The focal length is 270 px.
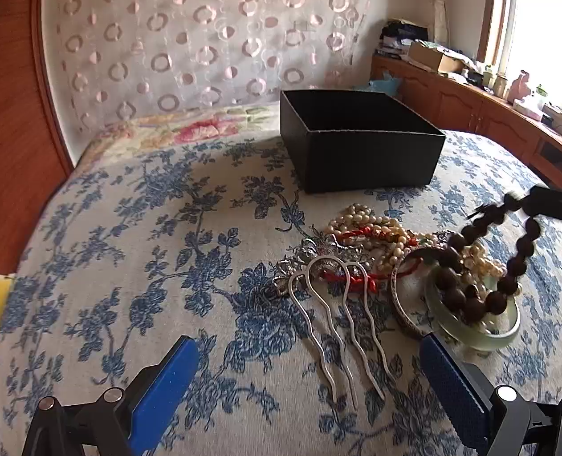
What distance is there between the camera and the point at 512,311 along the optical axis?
0.407 ft

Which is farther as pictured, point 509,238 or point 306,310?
point 509,238

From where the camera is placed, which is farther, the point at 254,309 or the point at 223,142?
the point at 223,142

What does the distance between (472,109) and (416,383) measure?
158.8 cm

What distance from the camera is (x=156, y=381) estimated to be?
0.238ft

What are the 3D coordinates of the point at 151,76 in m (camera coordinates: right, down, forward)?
(-0.933, -1.090, 1.575)

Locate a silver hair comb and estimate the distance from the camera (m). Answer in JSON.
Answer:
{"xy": [336, 331], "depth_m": 0.137}

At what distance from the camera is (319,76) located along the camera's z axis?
1.877 metres

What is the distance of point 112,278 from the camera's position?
0.549 feet

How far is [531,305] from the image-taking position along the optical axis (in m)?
0.134

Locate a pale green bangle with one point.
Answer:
(483, 331)

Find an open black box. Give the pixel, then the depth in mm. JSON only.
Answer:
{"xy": [354, 143], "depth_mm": 197}

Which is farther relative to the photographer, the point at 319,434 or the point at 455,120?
the point at 455,120

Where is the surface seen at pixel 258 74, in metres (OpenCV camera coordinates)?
(-0.194, -1.146, 1.802)

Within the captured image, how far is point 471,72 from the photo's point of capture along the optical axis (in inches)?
48.93

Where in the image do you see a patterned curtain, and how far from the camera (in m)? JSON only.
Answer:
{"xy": [203, 37], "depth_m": 1.503}

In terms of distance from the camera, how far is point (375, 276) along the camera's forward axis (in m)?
0.155

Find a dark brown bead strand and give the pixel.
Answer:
(483, 286)

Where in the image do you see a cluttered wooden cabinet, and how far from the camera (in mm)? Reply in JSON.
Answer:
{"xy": [486, 98], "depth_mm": 1017}

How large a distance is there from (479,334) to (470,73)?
6.287ft

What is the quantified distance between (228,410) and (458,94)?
1725 millimetres

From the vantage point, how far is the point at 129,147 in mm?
978

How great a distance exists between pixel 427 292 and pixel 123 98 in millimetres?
2166
